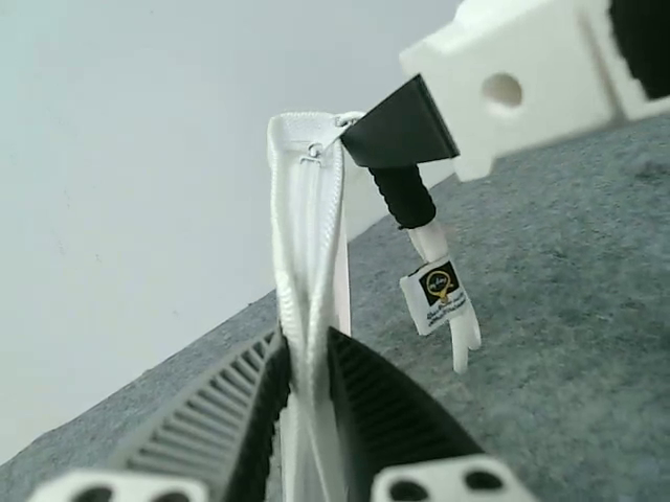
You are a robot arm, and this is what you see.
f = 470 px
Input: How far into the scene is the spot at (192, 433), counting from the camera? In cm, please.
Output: about 8.8cm
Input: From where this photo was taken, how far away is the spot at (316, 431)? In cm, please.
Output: about 12.2cm
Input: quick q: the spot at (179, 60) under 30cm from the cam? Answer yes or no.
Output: no
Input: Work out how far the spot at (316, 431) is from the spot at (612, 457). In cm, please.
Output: about 16.3cm
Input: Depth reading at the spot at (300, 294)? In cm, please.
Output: about 13.6cm
